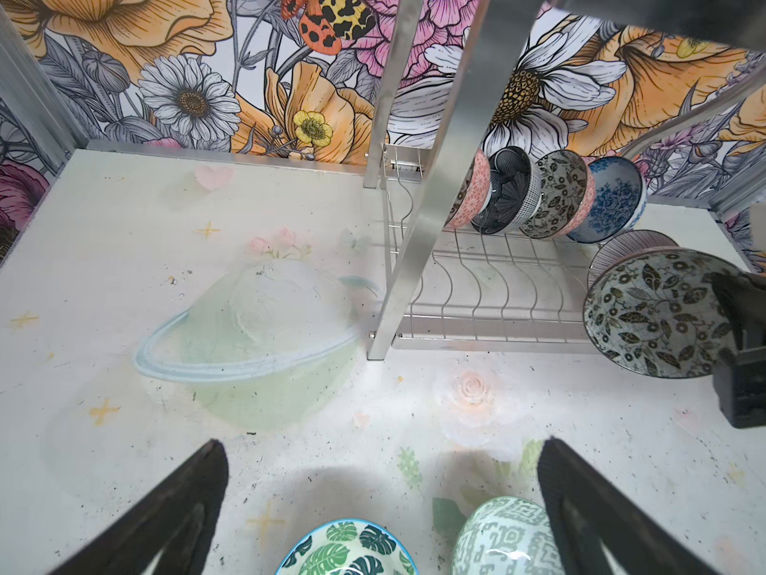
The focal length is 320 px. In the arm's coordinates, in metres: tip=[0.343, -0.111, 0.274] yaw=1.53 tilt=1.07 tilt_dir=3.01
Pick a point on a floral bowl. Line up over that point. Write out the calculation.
Floral bowl: at (350, 546)
Spot straight below the gripper: (338, 496)
Error right in the picture ≈ 0.012 m
Error up in the picture ≈ -0.034 m
Picture right, in the arm's axes = (cos(yaw), sin(yaw)) = (cos(1.53), sin(1.53)) = (0.041, 0.999)
Picture up, in the arm's axes = (-sin(yaw), cos(yaw)) = (-0.999, 0.041)
Move = error right × picture right + error up × picture up = 0.012 × (0.041, 0.999) + (-0.034) × (-0.999, 0.041) = (0.034, 0.011) m
New position = tip + move = (0.343, -0.111) + (0.034, 0.011) = (0.377, -0.100) m
Distance to move = √(0.034² + 0.011²) = 0.036 m
Lined up to begin with (within 0.02 m)? 0.036 ≥ 0.02, so no
